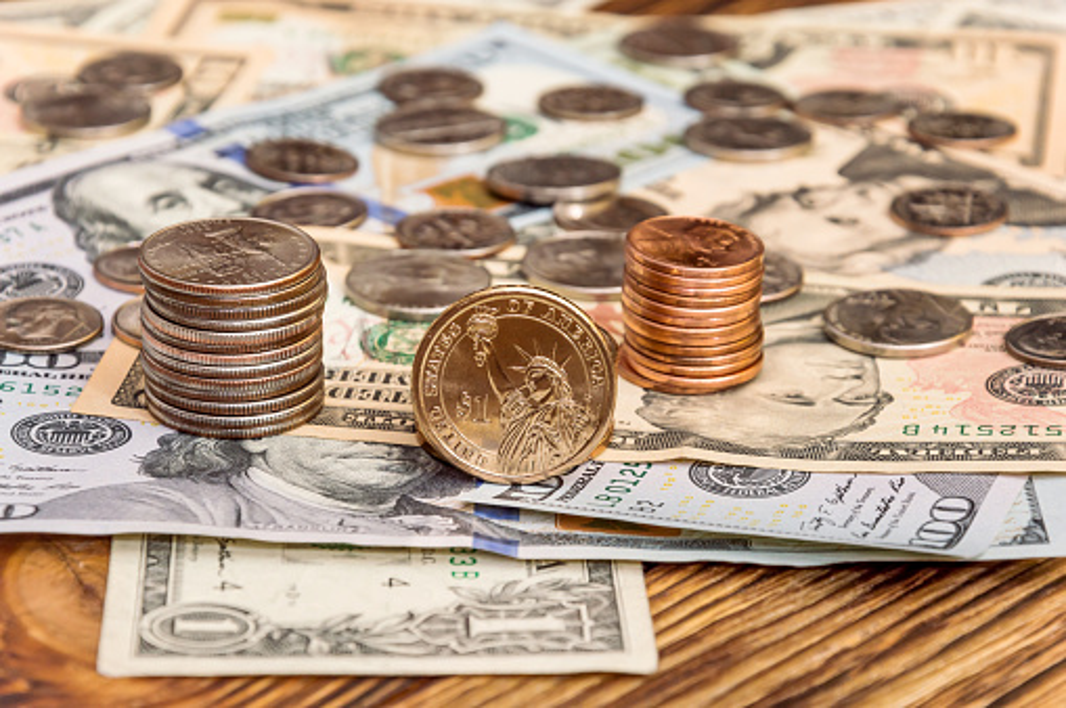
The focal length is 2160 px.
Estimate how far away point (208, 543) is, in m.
0.29
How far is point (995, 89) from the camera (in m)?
0.47
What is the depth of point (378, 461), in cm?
31.2
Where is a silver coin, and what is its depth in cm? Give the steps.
Position in the image: (897, 323)
Endpoints: (824, 319), (972, 323)
Size in the image = sqrt((972 - 824)^2 + (323 - 319)^2) = 148 px
Actual size ≈ 2.4 cm
Depth = focal length * actual size / size in the image = 2160 * 2.4 / 148 = 35.0 cm
